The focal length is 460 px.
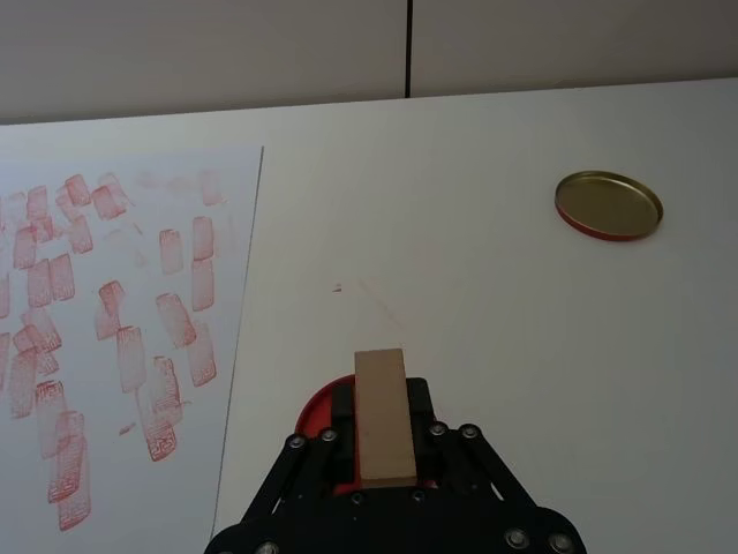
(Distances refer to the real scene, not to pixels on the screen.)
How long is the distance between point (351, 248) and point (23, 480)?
193 mm

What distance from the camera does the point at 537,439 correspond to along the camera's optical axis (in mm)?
202

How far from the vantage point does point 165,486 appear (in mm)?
197

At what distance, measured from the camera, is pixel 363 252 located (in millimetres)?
273

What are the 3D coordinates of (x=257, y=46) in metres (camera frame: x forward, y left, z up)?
(0.344, 0.084, 0.175)

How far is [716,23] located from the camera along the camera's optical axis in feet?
1.150

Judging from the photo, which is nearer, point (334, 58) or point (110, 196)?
point (110, 196)

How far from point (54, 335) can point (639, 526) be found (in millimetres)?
292

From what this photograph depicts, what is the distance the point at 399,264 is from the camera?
0.267 meters

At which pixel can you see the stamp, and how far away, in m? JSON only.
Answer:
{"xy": [383, 413], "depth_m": 0.154}

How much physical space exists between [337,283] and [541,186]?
15.4cm

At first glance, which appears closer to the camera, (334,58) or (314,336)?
(314,336)

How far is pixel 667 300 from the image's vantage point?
0.809 feet

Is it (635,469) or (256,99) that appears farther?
(256,99)

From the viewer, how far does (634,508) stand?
183mm

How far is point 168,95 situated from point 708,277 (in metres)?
0.402

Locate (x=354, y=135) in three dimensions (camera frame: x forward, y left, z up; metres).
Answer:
(0.341, 0.010, 0.106)

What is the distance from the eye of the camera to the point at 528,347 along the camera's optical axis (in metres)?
0.233
